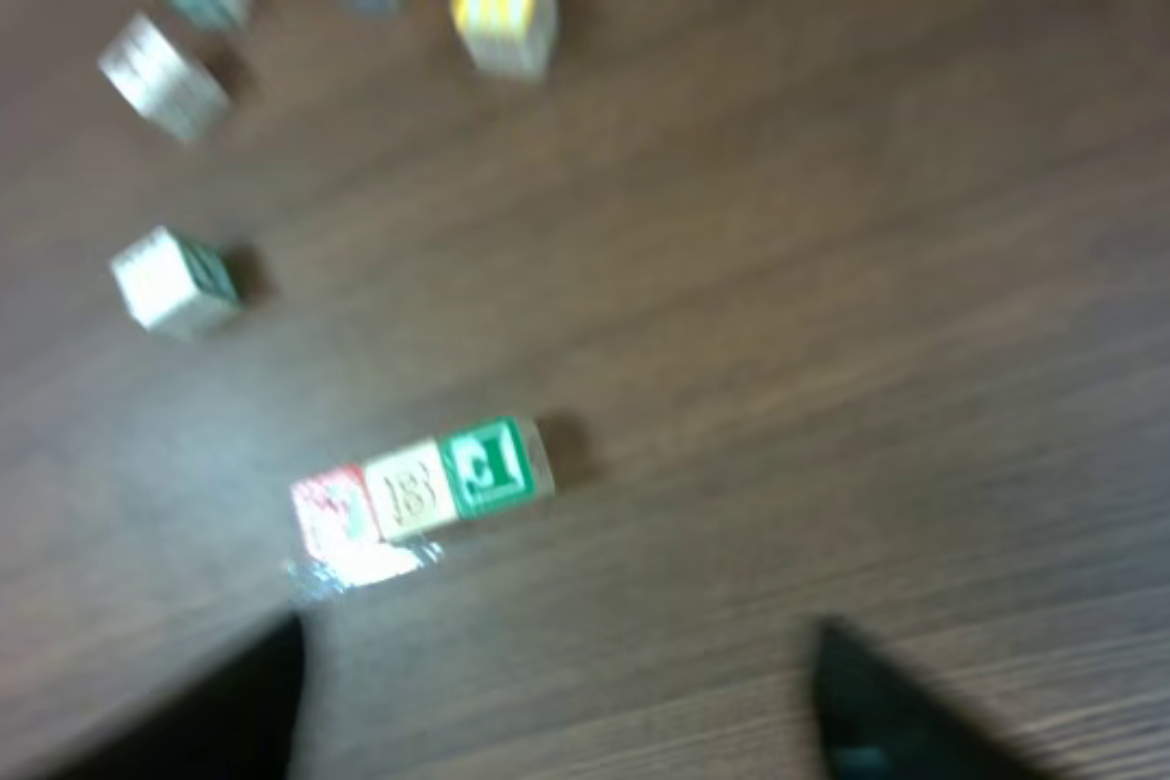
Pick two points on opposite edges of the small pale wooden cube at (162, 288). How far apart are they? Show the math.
True size ≈ 4.1 cm
Edge pixels: (127, 307), (220, 260)
Size in pixels = sqrt((220 - 127)^2 + (307 - 260)^2) = 104 px
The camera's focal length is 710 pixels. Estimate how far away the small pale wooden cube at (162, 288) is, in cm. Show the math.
Depth = focal length * true size / size in pixels = 710 * 4.1 / 104 = 28.0 cm
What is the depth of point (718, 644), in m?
0.248
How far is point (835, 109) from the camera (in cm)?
25.9
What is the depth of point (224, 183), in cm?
32.0
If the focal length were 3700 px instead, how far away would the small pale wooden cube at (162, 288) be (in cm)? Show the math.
Depth = focal length * true size / size in pixels = 3700 * 4.1 / 104 = 145.9 cm
